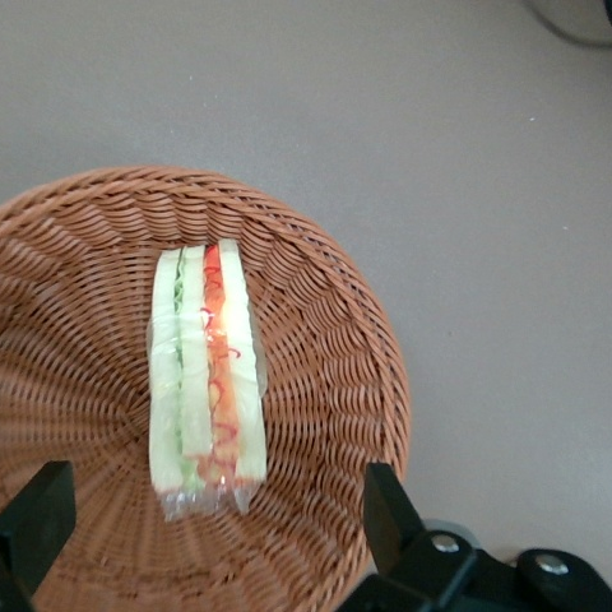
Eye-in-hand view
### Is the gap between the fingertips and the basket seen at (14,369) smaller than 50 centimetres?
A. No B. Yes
B

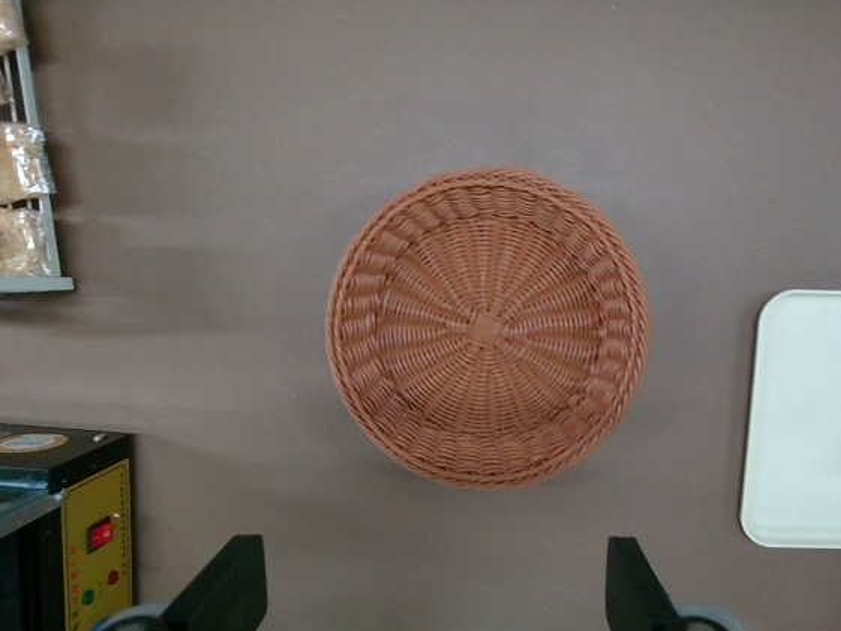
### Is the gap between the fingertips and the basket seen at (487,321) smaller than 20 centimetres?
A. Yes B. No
B

